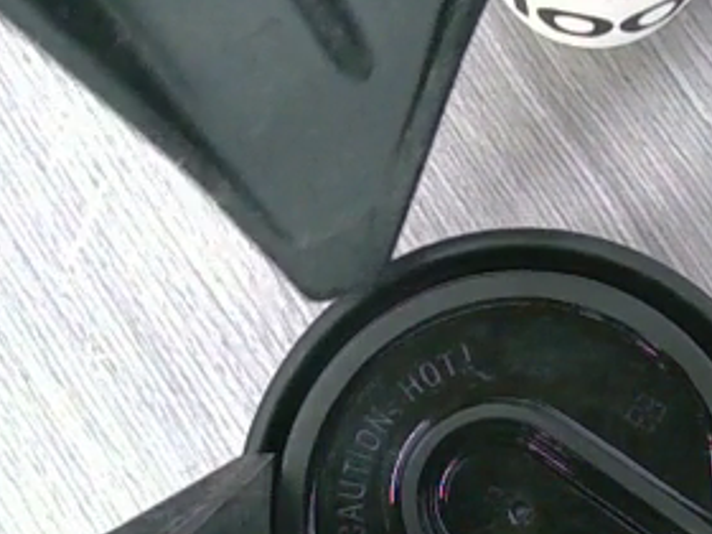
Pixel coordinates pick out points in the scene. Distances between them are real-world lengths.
**Question:** What's the distance between the spot at pixel (626, 362) and the spot at pixel (390, 525)?
**Answer:** Approximately 44 millimetres.

**Question:** camera to the spot at pixel (588, 331) distance pls
**Answer:** Approximately 150 millimetres.

**Question:** Say which is more distant from the camera: the spot at pixel (626, 362) or the spot at pixel (108, 212).
**Answer:** The spot at pixel (108, 212).

**Question:** Please report the distance between the lens and the spot at pixel (3, 166).
**Answer:** Approximately 303 millimetres.

**Question:** Give me the range from the camera to the spot at pixel (390, 525).
**Answer:** Approximately 149 millimetres.

**Question:** What's the distance from my viewpoint to the spot at pixel (133, 72)?
**Answer:** Approximately 112 millimetres.

